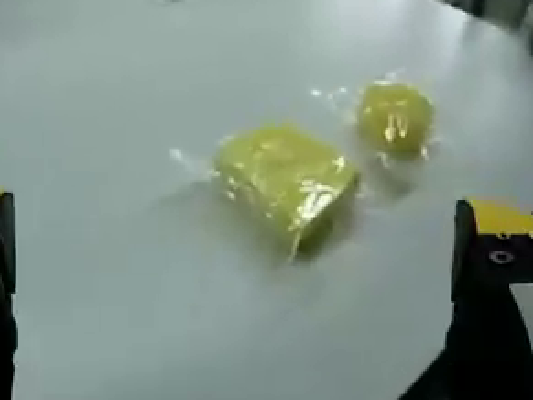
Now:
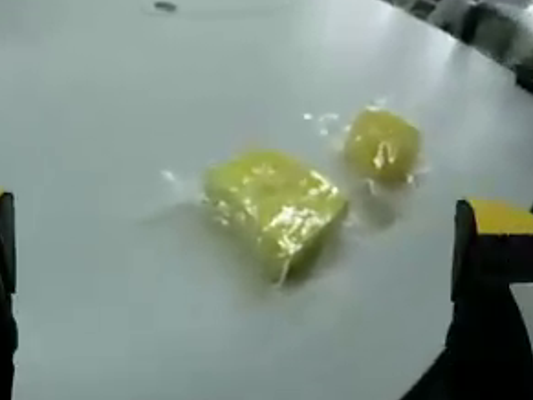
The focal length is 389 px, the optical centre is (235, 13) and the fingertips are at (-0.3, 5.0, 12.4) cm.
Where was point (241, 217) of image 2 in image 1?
[249, 193]
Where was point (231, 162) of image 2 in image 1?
[241, 139]
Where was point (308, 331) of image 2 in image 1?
[321, 307]
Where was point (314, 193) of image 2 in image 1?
[323, 167]
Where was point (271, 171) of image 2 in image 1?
[281, 146]
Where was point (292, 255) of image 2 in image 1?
[302, 229]
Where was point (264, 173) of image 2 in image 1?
[273, 148]
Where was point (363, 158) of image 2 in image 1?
[374, 131]
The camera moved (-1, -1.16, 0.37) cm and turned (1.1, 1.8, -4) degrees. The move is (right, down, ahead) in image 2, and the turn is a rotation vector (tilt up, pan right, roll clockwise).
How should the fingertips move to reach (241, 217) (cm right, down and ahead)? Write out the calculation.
In image 1: (249, 193)
Lens distortion: large, but it has little effect on this depth
With the camera's turn undone = (249, 193) rotated by (-1.1, -1.8, 4) degrees = (224, 202)
Shift in x = 224 − 241 = -17 px
Pixels from centre = 224 − 235 = -11 px
Depth = (focal length × move right − pixels from centre × move ahead) / shift = (389 × (-1) − (-11) × 0.37) / (-17) = (-389 − (-4.07)) / (-17) = -384.93 / (-17) = 22.6 cm
Right of the camera ≈ 0.4 cm
Down from the camera ≈ 13.1 cm
Offset = (right, down, depth) − fingertips = (0.4, 13.1, 22.6) − (-0.3, 5.0, 12.4) = (0.7, 8.1, 10.2) cm
Between the fingers? no
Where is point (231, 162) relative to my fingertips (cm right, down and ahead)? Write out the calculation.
In image 1: (241, 139)
Lens distortion: too large to triangulate
Depth by eye ≈ 27.2 cm
Right of the camera ≈ -0.2 cm
Down from the camera ≈ 10.9 cm
Offset = (right, down, depth) − fingertips = (-0.2, 10.9, 27.2) − (-0.3, 5.0, 12.4) = (0.1, 5.9, 14.8) cm
Between the fingers? no
